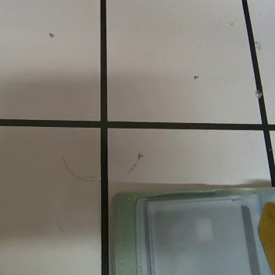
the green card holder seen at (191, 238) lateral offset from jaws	Right 44 mm.
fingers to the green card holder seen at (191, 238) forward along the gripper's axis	44 mm.
